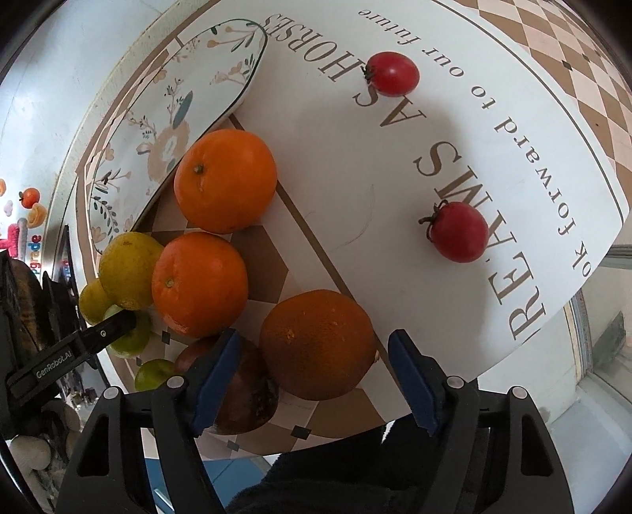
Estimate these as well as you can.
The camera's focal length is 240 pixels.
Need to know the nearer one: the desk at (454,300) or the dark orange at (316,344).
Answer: The dark orange
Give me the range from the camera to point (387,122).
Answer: 0.124 m
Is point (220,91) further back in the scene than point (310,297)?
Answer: Yes
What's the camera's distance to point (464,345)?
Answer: 0.117 m
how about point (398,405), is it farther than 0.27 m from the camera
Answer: No
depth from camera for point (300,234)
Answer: 0.145 m
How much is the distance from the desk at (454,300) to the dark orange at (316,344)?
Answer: 0.082 m
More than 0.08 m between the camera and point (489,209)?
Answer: Yes
